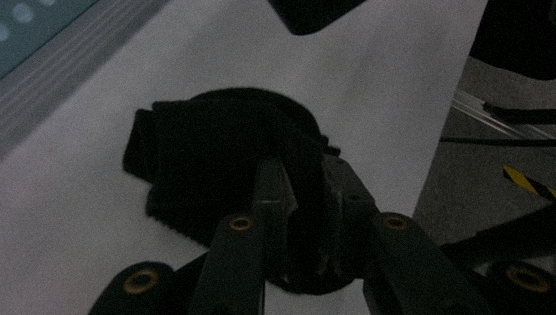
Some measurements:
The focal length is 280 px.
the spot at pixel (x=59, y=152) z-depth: 14.2 cm.
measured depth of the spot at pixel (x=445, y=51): 20.1 cm.
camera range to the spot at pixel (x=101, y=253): 12.9 cm.
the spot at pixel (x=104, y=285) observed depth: 12.5 cm.
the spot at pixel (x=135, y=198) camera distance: 14.0 cm.
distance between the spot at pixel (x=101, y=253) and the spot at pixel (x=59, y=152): 5.6 cm.
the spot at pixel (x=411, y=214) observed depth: 15.8 cm.
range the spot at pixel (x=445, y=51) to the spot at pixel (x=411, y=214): 12.4 cm.
